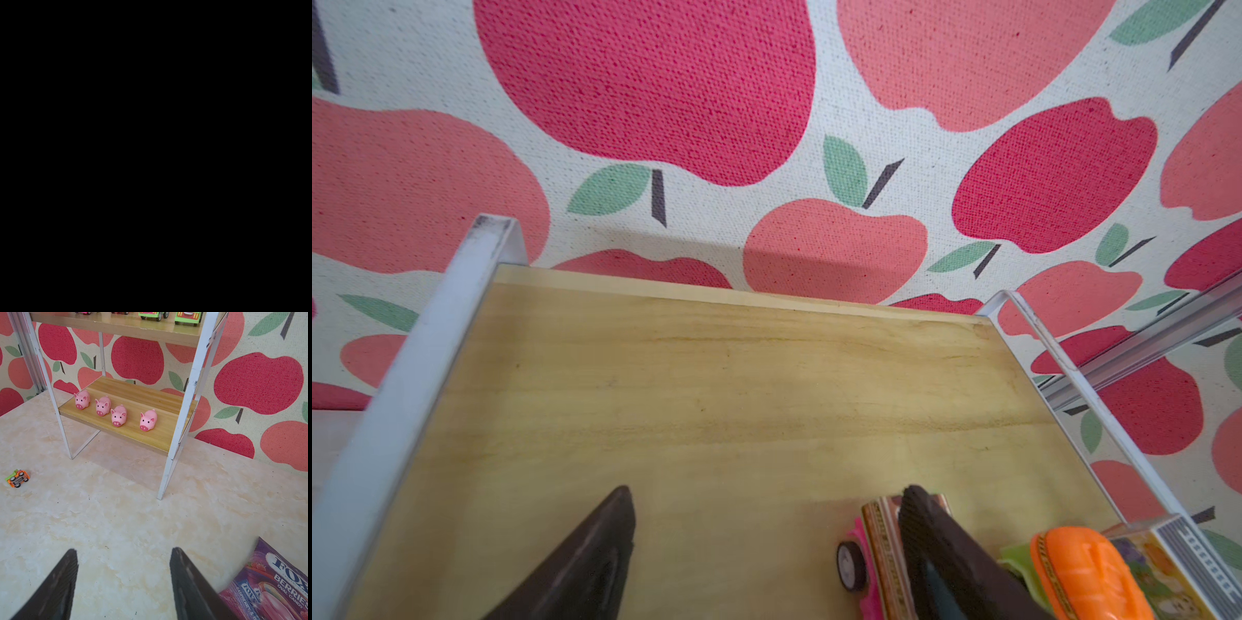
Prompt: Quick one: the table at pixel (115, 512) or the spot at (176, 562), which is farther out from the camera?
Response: The table at pixel (115, 512).

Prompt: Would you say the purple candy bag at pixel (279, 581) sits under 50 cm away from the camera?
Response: Yes.

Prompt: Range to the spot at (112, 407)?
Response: 40.1 cm.

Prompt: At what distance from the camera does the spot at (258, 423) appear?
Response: 54.6 cm.

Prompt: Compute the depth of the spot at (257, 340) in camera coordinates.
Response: 43.1 cm.

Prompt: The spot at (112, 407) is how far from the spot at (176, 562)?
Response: 37.5 cm.

